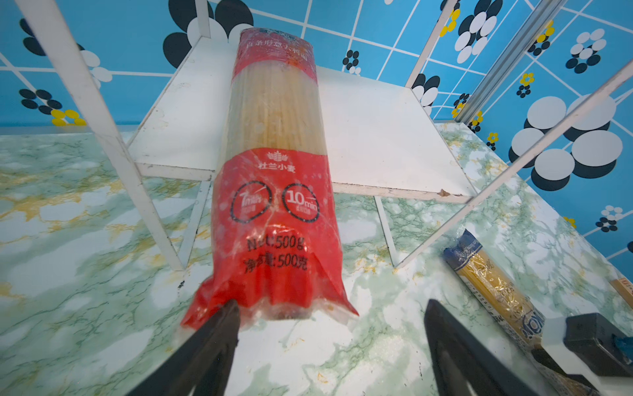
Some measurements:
Q1. Robot self-check: advance 2cm in gripper direction; still short of the red bag @ (274, 192)?
A1. yes

Q2. Alignment to the red bag @ (274, 192), two components please: lateral and vertical. I need it in centimeters. A rough figure will do.
A2. left 3cm, up 4cm

